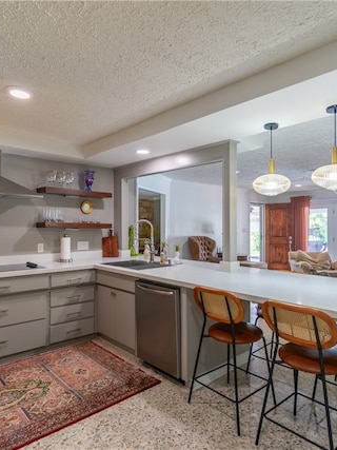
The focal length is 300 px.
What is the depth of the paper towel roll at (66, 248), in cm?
366.4
